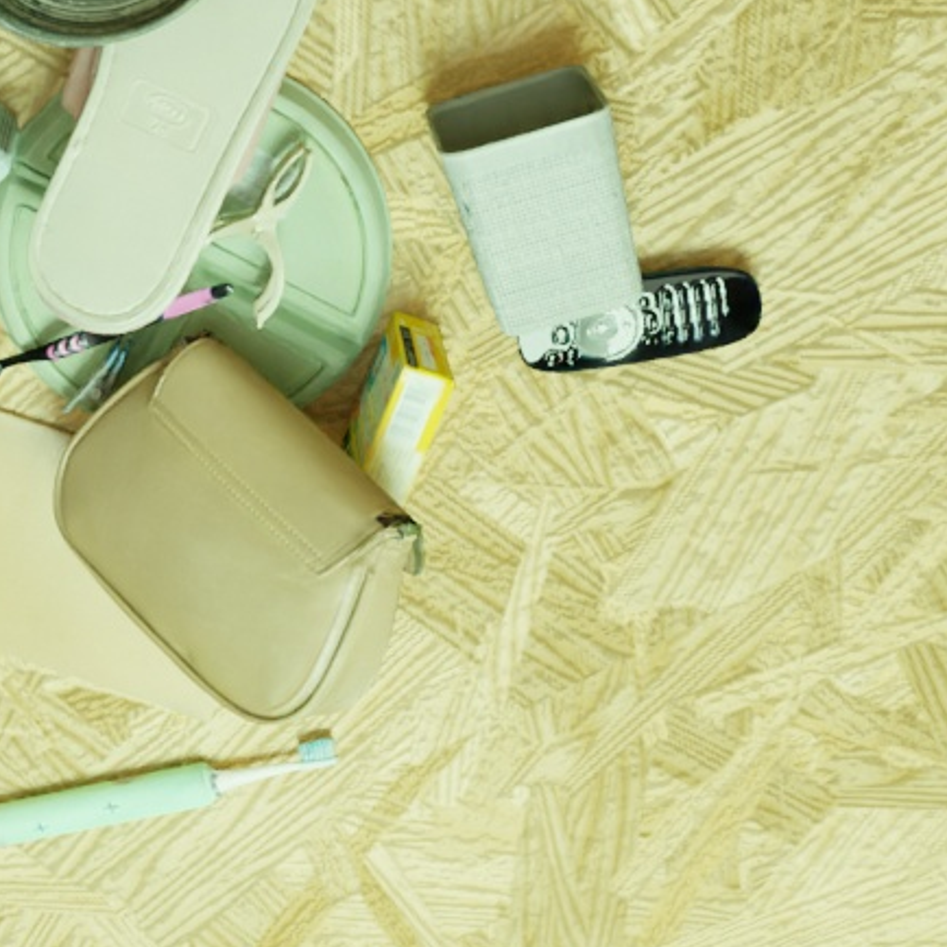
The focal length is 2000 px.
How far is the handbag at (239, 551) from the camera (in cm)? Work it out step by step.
Edges: (89, 418), (366, 686)
Actual size across the view ≈ 20.5 cm
Size in the image = √((366 - 89)² + (686 - 418)²) = 385 px
Depth = focal length · actual size / size in the image = 2000 · 20.5 / 385 = 106.5 cm
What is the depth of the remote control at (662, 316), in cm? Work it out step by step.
Edges: (529, 359), (761, 319)
Actual size across the view ≈ 13.2 cm
Size in the image = √((761 - 529)² + (359 - 319)²) = 235 px
Depth = focal length · actual size / size in the image = 2000 · 13.2 / 235 = 112.3 cm
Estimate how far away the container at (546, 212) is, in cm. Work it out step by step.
Edges: (503, 83), (586, 320)
Actual size across the view ≈ 13.4 cm
Size in the image = √((586 - 503)² + (320 - 83)²) = 251 px
Depth = focal length · actual size / size in the image = 2000 · 13.4 / 251 = 106.8 cm
